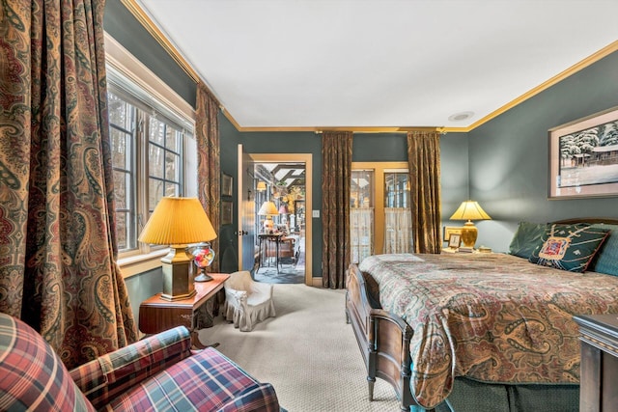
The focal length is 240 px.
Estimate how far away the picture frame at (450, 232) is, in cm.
377.1
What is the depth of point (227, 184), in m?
3.36
